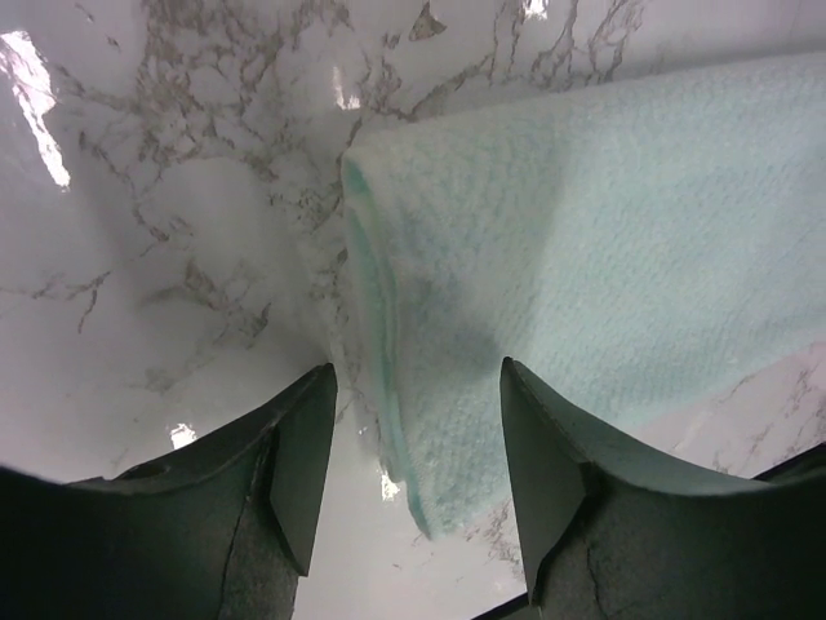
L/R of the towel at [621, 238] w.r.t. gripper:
right
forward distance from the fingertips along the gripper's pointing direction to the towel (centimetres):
3.1
